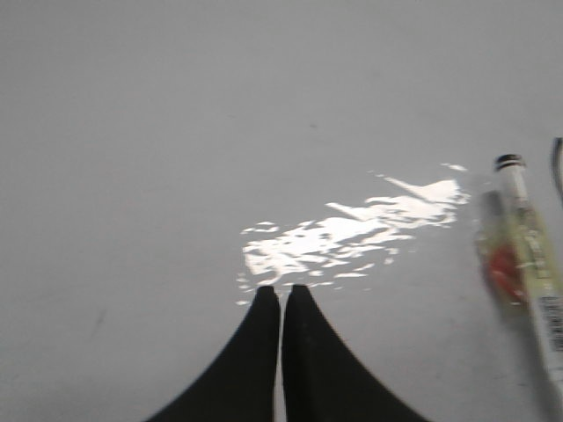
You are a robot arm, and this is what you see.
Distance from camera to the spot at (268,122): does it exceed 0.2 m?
yes

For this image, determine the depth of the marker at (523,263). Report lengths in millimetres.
216 mm, roughly.

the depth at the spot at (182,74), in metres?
Looks like 0.316 m.

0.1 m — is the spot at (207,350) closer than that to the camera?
no

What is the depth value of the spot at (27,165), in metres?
It's roughly 0.278 m from the lens.

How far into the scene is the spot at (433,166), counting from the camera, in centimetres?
Roughly 26.7 cm from the viewpoint.

